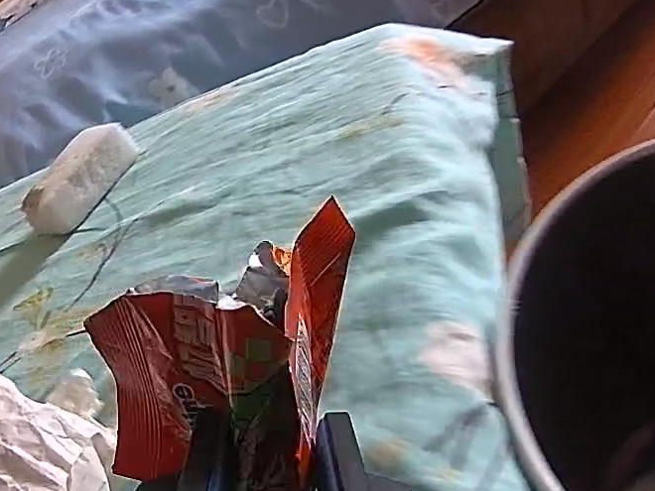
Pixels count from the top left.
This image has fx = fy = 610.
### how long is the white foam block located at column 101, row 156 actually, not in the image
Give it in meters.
0.089 m

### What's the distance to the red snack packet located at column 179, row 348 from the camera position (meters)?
0.120 m

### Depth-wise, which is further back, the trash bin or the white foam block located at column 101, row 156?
The white foam block

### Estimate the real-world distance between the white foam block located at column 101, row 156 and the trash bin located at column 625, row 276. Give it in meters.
0.314 m

